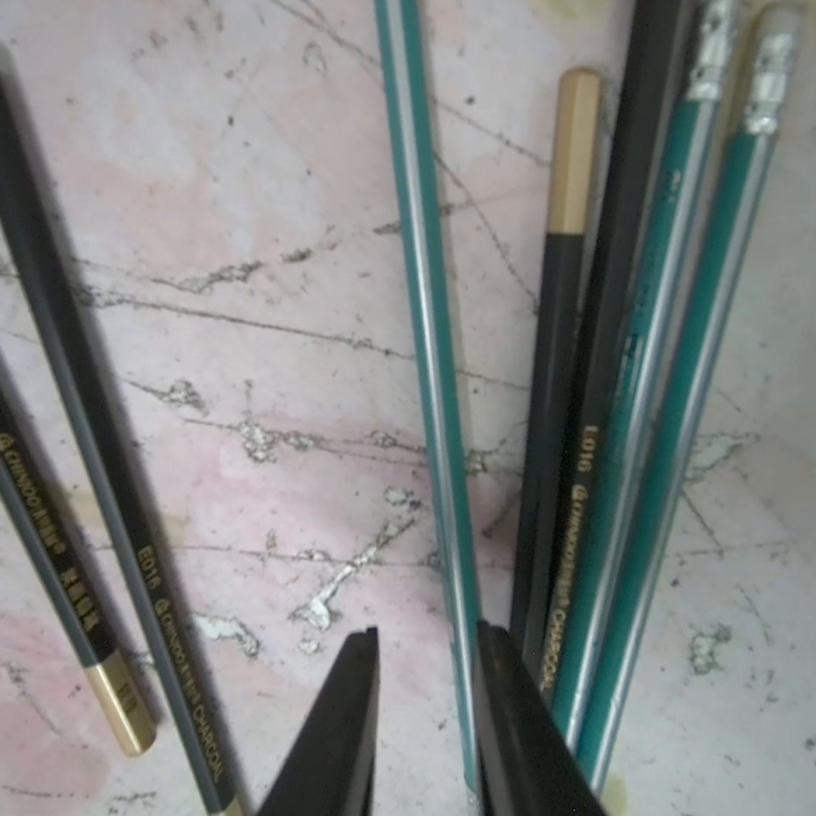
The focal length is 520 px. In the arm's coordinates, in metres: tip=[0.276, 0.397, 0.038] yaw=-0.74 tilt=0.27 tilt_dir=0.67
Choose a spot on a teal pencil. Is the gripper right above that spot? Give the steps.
Teal pencil: pixel (777, 43)
Going straight down, the gripper lands at: (420, 586)
Error right in the picture ≈ 0.060 m
Error up in the picture ≈ 0.101 m
Picture right, in the arm's axes = (cos(yaw), sin(yaw)) = (cos(-0.74), sin(-0.74)) = (0.738, -0.674)
Picture up, in the arm's axes = (-sin(yaw), cos(yaw)) = (0.674, 0.738)
Move = error right × picture right + error up × picture up = 0.060 × (0.738, -0.674) + 0.101 × (0.674, 0.738) = (0.112, 0.034) m
Target = tip + move = (0.276, 0.397) + (0.112, 0.034) = (0.388, 0.431) m
Length of the move = √(0.112² + 0.034²) = 0.117 m
Lined up (within 0.02 m)? 0.117 ≥ 0.02, so no
